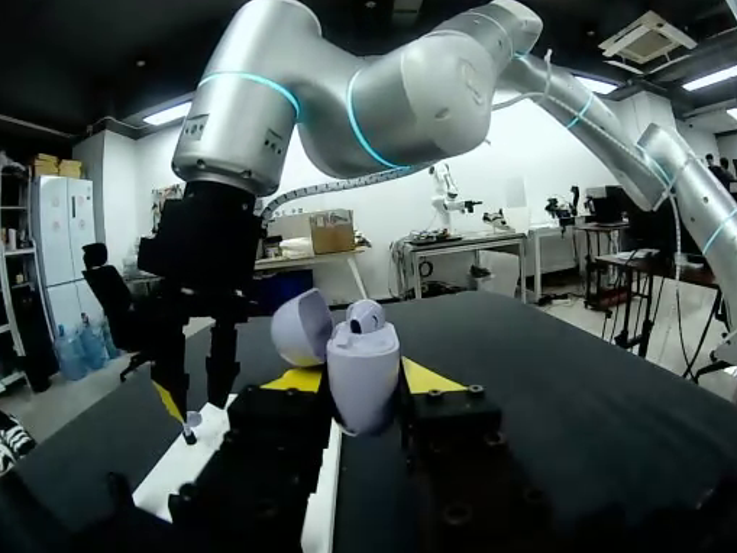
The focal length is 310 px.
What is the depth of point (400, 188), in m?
3.089
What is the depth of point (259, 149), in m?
0.204
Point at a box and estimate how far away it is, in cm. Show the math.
Position in the image: (333, 225)
Opposite edges: (329, 210), (334, 252)
Apparent size = sqrt((334 - 329)^2 + (252 - 210)^2) = 42 px
Actual size ≈ 33.9 cm
Distance = focal length * actual size / apparent size = 310 * 33.9 / 42 = 250.2 cm
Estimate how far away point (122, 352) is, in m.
2.215
